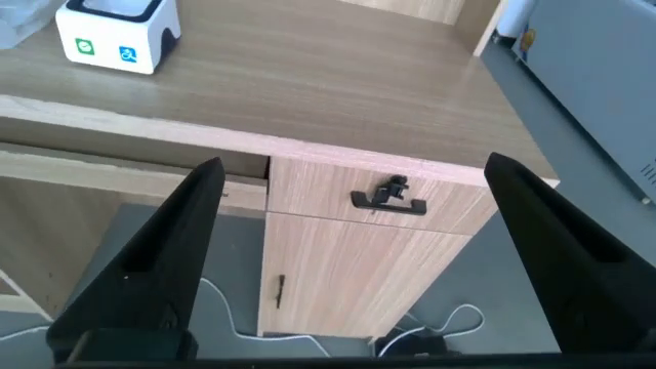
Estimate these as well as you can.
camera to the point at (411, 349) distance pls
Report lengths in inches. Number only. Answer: 38.1
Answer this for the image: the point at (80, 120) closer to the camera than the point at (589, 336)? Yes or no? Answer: no
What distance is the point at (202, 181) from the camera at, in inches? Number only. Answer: 4.0
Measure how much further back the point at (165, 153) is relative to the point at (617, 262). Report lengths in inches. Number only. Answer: 13.4
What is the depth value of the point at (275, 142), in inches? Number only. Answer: 13.5
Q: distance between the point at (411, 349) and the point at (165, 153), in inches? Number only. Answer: 34.8
